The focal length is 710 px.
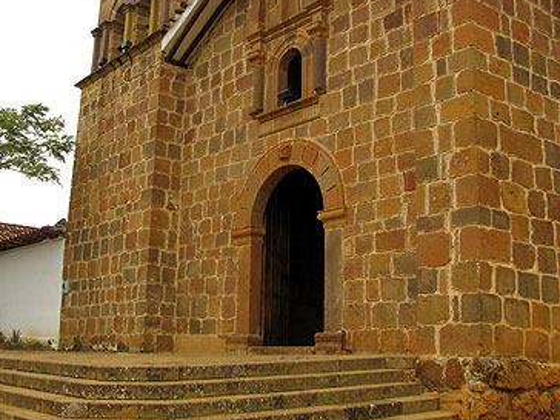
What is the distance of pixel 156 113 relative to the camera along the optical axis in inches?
438

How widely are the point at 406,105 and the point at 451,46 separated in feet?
3.25

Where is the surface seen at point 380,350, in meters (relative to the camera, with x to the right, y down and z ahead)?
(1.03, 1.44, 7.60)

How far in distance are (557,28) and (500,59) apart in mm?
1392

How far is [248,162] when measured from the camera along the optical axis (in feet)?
32.5

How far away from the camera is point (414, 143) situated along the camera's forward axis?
7.39 m

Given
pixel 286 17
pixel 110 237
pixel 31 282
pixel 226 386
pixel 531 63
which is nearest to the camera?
pixel 226 386

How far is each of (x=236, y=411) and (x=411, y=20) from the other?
4.83m

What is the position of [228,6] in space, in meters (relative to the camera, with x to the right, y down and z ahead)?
(-0.80, -3.17, 10.86)

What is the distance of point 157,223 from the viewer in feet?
35.6

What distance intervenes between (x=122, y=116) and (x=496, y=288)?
7.53 meters

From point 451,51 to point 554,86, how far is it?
1565 mm

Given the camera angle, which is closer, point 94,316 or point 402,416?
point 402,416

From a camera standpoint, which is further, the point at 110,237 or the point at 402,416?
the point at 110,237

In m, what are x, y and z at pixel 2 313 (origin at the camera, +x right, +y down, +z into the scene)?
(-6.47, 2.42, 16.19)

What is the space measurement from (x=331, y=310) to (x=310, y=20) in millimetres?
3769

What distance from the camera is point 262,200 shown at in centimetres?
969

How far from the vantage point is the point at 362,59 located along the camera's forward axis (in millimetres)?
8497

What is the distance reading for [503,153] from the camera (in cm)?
701

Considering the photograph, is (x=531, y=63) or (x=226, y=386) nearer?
(x=226, y=386)

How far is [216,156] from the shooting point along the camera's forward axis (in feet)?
34.5

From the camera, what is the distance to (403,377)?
6.81 m

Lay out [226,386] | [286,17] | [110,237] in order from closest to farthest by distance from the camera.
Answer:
[226,386] → [286,17] → [110,237]
